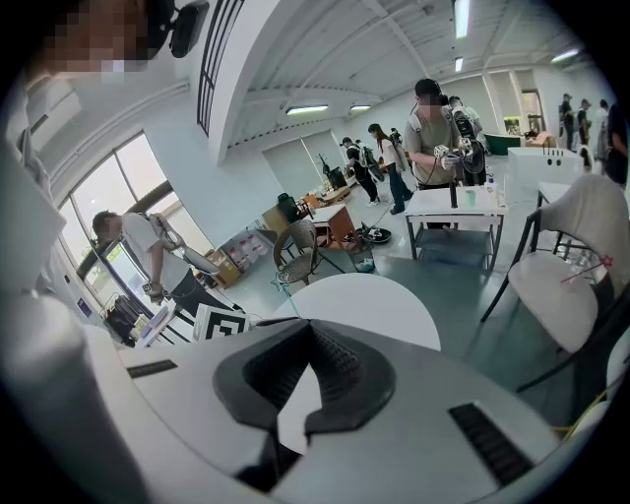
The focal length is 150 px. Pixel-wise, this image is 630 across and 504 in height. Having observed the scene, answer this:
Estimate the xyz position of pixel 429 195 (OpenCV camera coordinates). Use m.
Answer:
(0.976, -0.432, 1.011)

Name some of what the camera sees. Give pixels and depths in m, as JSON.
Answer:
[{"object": "table", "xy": [370, 305], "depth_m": 0.391}]

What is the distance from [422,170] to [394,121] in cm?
411.0

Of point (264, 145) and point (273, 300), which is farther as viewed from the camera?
point (264, 145)

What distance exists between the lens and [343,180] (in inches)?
196.14

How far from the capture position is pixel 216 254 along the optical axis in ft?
9.893

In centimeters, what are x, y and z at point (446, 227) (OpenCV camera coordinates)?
(120.8, -17.5, 106.7)

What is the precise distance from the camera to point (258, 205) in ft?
12.511

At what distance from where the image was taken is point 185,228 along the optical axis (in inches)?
120.14

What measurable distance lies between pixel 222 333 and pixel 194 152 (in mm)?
4523

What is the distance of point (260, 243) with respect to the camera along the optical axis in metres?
3.409

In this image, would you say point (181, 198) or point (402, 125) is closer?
point (181, 198)

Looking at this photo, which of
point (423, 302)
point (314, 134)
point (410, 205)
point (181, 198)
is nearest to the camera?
point (423, 302)

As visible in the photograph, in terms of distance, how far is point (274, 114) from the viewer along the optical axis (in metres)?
2.705

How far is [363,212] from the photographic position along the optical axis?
10.718ft

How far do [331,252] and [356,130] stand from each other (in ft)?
16.671

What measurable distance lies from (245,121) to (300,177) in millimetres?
2504

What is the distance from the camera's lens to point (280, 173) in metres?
4.189
